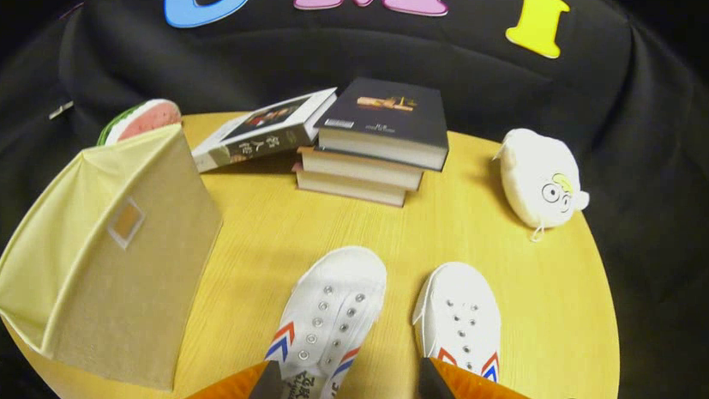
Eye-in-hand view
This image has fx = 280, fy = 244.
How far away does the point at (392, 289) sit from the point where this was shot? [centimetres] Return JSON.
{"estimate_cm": 30.3}
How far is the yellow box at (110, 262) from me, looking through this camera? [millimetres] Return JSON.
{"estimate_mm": 152}
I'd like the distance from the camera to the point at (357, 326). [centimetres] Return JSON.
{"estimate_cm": 22.9}
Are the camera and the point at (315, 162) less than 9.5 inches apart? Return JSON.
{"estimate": false}
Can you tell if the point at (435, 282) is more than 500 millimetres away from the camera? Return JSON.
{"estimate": false}
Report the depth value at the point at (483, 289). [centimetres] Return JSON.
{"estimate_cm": 25.6}
